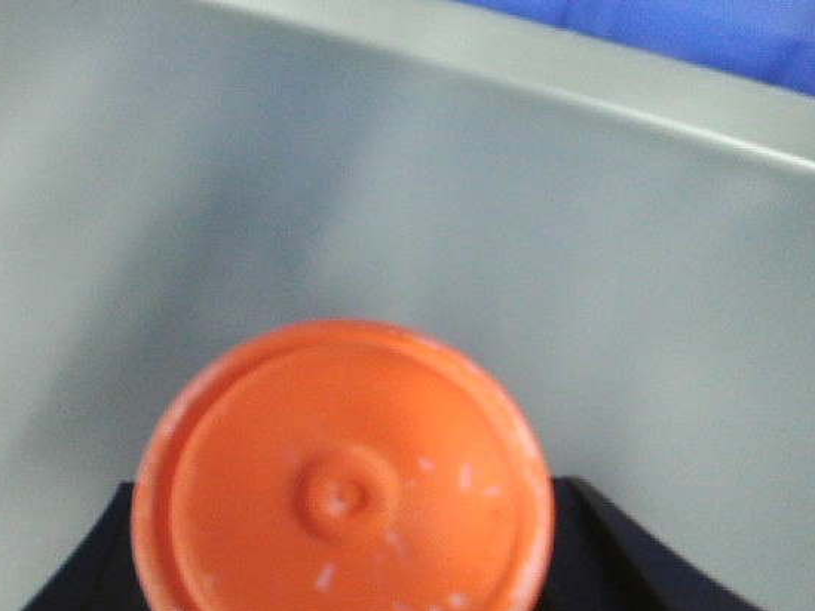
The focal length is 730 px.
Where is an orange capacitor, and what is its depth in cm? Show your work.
Location: (343, 497)
Endpoints: (132, 516), (552, 516)
Span in pixels = 552 − 132 = 420 px
Physical span ≈ 4.6 cm
Depth = focal length × physical span ÷ span in pixels = 730 × 4.6 ÷ 420 = 8.0 cm
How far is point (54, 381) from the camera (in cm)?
20.1
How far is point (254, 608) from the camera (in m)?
0.077
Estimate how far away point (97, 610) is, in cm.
8.0
